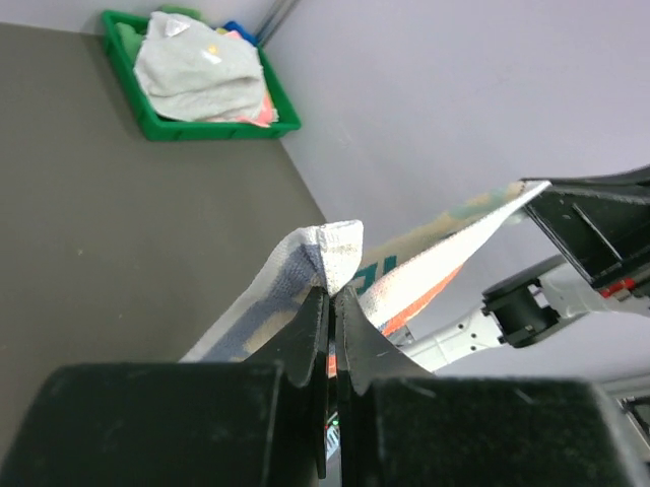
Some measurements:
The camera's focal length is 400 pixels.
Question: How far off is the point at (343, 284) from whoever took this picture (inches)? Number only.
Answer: 5.5

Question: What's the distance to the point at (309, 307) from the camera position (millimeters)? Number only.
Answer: 117

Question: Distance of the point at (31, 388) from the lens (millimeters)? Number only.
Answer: 456

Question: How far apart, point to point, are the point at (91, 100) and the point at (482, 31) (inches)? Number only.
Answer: 27.3

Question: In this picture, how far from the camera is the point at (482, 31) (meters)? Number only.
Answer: 0.702

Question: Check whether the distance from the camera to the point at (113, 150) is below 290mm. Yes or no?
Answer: no

